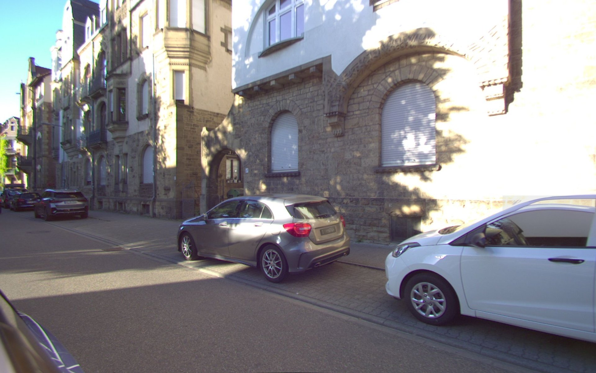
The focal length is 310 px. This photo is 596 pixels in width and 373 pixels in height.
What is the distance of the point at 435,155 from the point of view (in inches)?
283

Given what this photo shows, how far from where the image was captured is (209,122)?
16.4 m

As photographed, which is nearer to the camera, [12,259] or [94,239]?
[12,259]

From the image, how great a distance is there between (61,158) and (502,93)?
34641 millimetres

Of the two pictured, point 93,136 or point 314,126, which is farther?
point 93,136

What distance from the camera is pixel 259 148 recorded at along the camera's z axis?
10.9 metres

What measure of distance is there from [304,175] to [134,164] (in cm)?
1287

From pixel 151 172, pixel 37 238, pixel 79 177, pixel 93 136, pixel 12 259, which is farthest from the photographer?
pixel 79 177

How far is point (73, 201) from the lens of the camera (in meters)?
16.2

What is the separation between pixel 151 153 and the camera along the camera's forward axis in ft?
55.8

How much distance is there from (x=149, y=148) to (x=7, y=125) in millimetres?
57239

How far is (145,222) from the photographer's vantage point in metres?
14.1

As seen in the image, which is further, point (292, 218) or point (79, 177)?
point (79, 177)

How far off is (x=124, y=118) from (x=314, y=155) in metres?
17.3

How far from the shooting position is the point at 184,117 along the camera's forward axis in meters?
15.3

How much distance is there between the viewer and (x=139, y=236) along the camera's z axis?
10.2 meters

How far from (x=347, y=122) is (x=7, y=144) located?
6984 cm

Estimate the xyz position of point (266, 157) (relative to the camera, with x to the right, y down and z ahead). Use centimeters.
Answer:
(-94, -92, 1069)

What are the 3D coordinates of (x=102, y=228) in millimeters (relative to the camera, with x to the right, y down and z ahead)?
(-7705, 1685, 12511)

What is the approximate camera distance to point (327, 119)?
8.57m

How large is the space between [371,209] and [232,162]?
1146 cm

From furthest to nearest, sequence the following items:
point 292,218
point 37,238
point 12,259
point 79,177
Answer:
1. point 79,177
2. point 37,238
3. point 12,259
4. point 292,218

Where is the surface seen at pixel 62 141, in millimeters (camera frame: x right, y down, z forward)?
(-20330, -3746, 27313)
